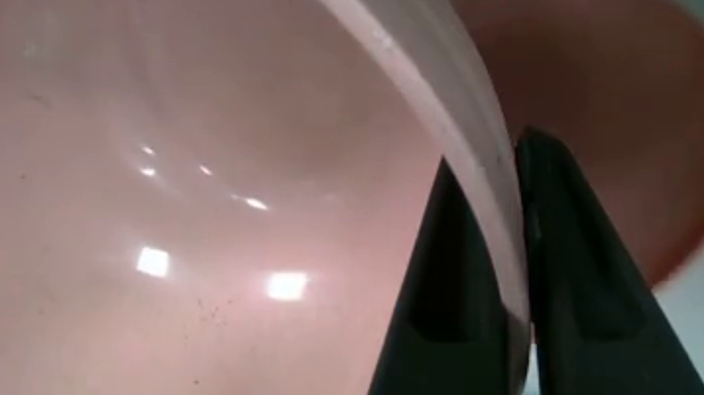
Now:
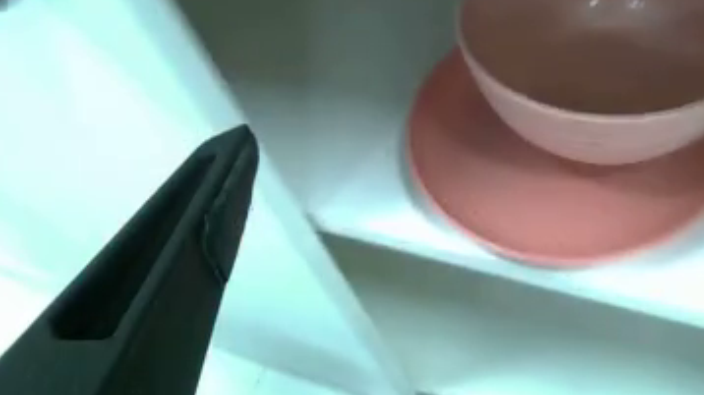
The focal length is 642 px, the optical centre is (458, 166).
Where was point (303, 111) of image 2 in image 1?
hidden
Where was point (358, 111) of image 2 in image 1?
hidden
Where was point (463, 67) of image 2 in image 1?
hidden
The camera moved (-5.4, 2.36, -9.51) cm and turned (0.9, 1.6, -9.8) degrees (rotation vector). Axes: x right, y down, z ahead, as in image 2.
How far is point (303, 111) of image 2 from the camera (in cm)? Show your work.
In image 1: hidden, so can't triangulate
Depth by eye ≈ 37.2 cm
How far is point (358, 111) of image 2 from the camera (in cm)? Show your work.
In image 1: hidden, so can't triangulate
Depth by eye ≈ 36.3 cm
